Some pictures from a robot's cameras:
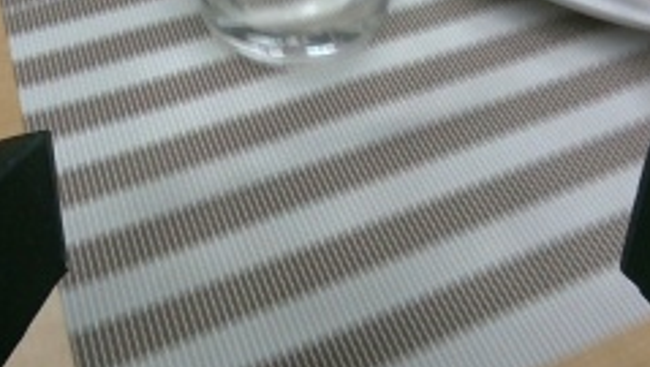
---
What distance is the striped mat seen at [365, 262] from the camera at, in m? Maybe 0.156 m.
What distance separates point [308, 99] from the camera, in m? Approximately 0.179 m.
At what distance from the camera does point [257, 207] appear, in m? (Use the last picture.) It's about 0.161 m away.
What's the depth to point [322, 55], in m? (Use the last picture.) The camera is 0.186 m from point [322, 55].
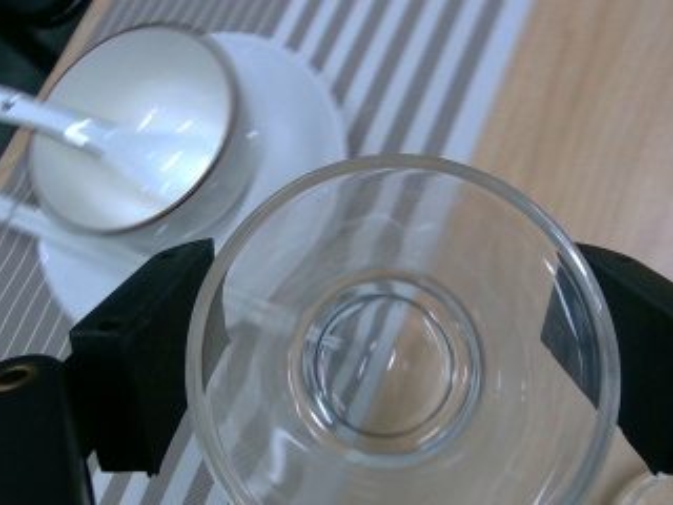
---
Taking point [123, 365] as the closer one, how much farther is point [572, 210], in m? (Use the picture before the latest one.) Close to 0.029 m.
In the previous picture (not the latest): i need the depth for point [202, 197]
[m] It's about 0.161 m away.
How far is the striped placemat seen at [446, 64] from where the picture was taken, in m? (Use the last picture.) Depth: 0.269 m.
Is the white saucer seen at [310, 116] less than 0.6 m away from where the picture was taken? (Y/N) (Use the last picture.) Y
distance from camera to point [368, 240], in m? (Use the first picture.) Approximately 0.159 m.
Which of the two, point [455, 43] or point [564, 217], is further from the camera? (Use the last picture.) Point [455, 43] is deeper.
